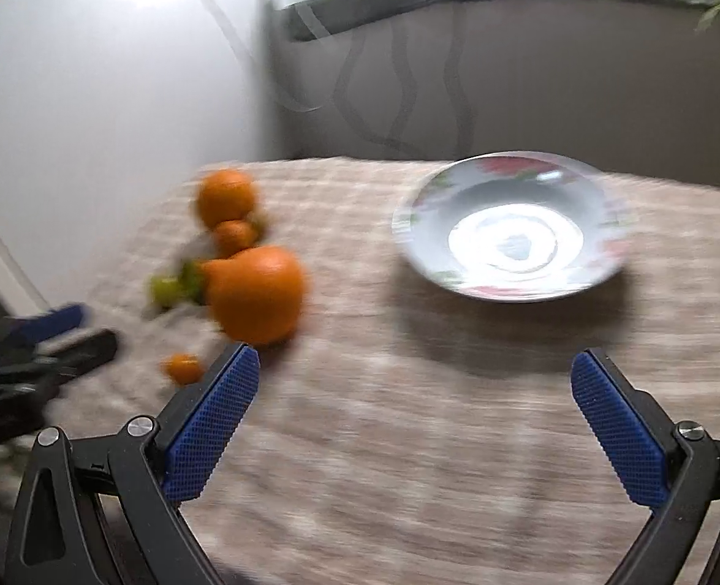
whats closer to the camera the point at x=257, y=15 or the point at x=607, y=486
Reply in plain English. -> When the point at x=257, y=15 and the point at x=607, y=486 are compared by distance to the camera, the closer is the point at x=607, y=486.
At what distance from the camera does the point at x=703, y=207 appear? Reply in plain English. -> From where the picture was taken, the point at x=703, y=207 is about 249 millimetres away.
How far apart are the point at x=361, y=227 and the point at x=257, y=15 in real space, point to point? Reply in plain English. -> distance from the point at x=361, y=227 to the point at x=257, y=15 is roughly 561 millimetres
